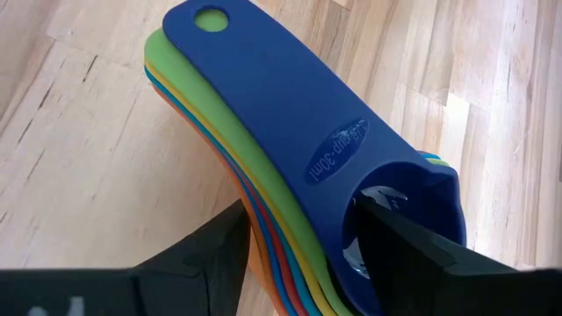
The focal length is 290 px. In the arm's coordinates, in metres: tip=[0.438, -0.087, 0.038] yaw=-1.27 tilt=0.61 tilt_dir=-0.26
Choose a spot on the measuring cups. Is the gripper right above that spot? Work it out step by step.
Measuring cups: pixel (299, 167)
Where the gripper would land: (304, 207)
Gap right in the image ≈ -0.016 m
Gap up in the image ≈ 0.011 m
Image right, in the arm's axes = (cos(yaw), sin(yaw)) = (cos(-1.27), sin(-1.27)) = (0.296, -0.955)
Image up, in the arm's axes = (-sin(yaw), cos(yaw)) = (0.955, 0.296)
Move = gap right · image right + gap up · image up = -0.016 · (0.296, -0.955) + 0.011 · (0.955, 0.296) = (0.006, 0.019) m
Goal = tip + move = (0.438, -0.087) + (0.006, 0.019) = (0.444, -0.068) m
Distance to move = √(0.006² + 0.019²) = 0.01992 m
Lined up (within 0.02 m)? 0.01992 < 0.02, so yes
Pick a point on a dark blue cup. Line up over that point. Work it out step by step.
Dark blue cup: pixel (325, 149)
Where the gripper would land: (304, 207)
Gap right in the image ≈ -0.009 m, ignoring height (the point only appears right of the landing spot because of the viewpoint)
Gap up in the image ≈ 0.016 m
Image right, in the arm's axes = (cos(yaw), sin(yaw)) = (cos(-1.27), sin(-1.27)) = (0.296, -0.955)
Image up, in the arm's axes = (-sin(yaw), cos(yaw)) = (0.955, 0.296)
Move = gap right · image right + gap up · image up = -0.009 · (0.296, -0.955) + 0.016 · (0.955, 0.296) = (0.013, 0.013) m
Goal = tip + move = (0.438, -0.087) + (0.013, 0.013) = (0.451, -0.074) m
Distance to move = √(0.013² + 0.013²) = 0.018 m
Lined up to begin with (within 0.02 m)? 0.018 < 0.02, so yes
